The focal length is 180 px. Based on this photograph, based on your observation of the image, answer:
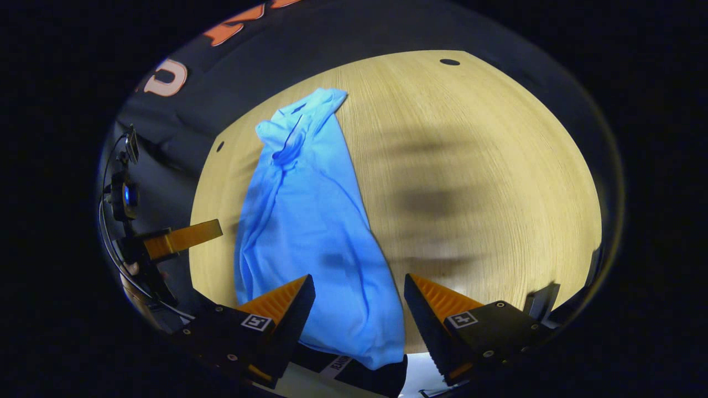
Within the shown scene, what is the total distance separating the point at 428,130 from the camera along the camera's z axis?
0.21 metres

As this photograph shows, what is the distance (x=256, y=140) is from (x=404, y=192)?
41.5 cm

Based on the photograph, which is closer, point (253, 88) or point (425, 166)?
point (425, 166)

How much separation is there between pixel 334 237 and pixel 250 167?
0.29 m

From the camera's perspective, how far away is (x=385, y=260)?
6.87 inches

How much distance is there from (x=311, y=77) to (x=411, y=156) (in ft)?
1.72

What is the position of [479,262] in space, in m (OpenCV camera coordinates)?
(0.124, 0.067, 0.137)

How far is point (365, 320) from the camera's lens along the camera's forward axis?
0.15 metres

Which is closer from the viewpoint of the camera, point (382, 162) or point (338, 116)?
point (382, 162)

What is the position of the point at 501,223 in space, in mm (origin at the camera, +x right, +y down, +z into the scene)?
(154, 24, 138)

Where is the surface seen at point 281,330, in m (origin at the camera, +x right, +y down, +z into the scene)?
(-0.039, 0.075, 0.064)

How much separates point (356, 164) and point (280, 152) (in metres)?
0.12

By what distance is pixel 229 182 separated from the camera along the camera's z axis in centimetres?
36.9

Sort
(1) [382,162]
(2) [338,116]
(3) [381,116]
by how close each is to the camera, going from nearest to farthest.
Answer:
1. (1) [382,162]
2. (3) [381,116]
3. (2) [338,116]

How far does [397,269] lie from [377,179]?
12.0cm

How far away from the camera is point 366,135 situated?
245 millimetres

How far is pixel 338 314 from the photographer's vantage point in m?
0.17

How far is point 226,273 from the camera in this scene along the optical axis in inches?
10.65

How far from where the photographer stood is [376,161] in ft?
0.73

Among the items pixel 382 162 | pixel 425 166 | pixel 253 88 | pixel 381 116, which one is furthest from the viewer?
pixel 253 88

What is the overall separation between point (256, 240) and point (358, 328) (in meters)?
0.21

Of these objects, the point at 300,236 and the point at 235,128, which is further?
the point at 235,128

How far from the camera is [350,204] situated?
21.0 cm
